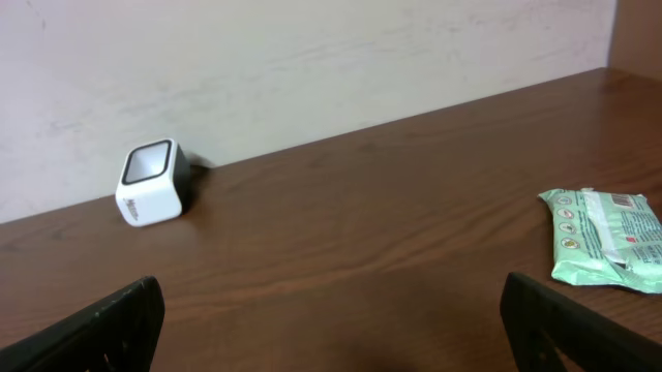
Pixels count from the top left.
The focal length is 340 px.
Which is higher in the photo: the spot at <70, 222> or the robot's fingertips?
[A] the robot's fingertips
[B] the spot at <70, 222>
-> [B] the spot at <70, 222>
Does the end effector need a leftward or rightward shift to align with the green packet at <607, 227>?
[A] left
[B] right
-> [B] right
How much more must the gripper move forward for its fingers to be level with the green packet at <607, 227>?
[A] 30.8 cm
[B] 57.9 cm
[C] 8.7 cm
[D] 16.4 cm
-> [D] 16.4 cm
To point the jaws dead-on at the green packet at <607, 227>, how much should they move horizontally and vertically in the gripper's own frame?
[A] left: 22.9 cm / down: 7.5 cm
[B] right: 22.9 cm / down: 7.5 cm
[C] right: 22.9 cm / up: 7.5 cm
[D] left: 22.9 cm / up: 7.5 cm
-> [B] right: 22.9 cm / down: 7.5 cm
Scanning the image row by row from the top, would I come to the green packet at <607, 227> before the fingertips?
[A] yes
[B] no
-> [A] yes
